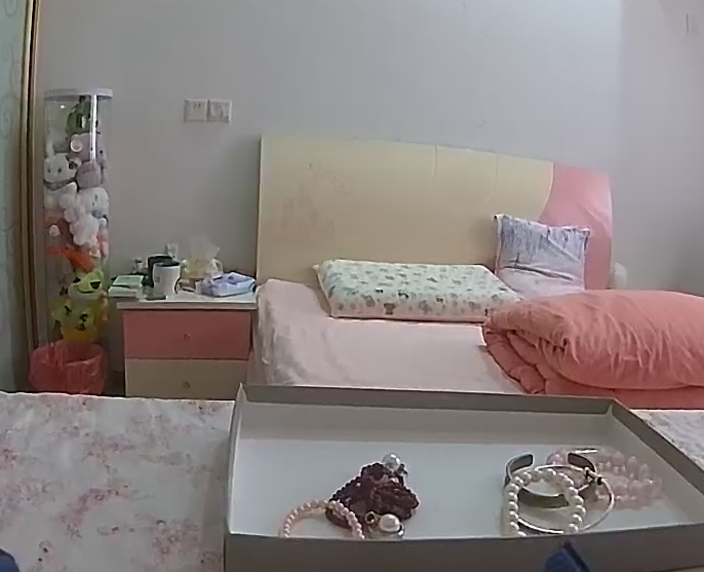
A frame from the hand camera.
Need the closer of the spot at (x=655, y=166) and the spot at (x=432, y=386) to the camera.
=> The spot at (x=432, y=386)
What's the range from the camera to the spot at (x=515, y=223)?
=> 2.38 meters
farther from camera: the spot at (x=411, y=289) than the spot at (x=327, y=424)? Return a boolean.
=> True
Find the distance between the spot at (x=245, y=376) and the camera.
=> 2.09 meters
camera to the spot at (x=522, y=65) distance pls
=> 2.45 meters
